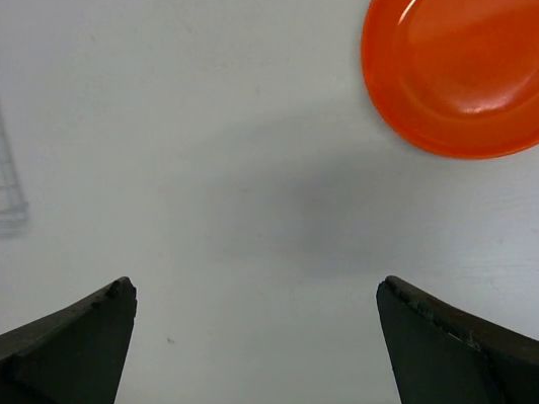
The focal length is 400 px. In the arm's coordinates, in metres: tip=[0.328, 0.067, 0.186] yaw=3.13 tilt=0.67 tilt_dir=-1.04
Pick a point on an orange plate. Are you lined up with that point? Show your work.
Orange plate: pixel (470, 58)
Going straight down, the gripper lands at: (348, 187)
Error right in the picture ≈ 0.078 m
Error up in the picture ≈ 0.096 m
Picture right, in the arm's axes = (cos(yaw), sin(yaw)) = (cos(3.13), sin(3.13)) = (-1.000, 0.012)
Picture up, in the arm's axes = (-sin(yaw), cos(yaw)) = (-0.012, -1.000)
Move = error right * picture right + error up * picture up = 0.078 * (-1.000, 0.012) + 0.096 * (-0.012, -1.000) = (-0.079, -0.095) m
Target = tip + move = (0.328, 0.067) + (-0.079, -0.095) = (0.249, -0.028) m
Length of the move = sqrt((-0.079)^2 + (-0.095)^2) = 0.124 m
Lined up (within 0.02 m)? 0.124 >= 0.02, so no
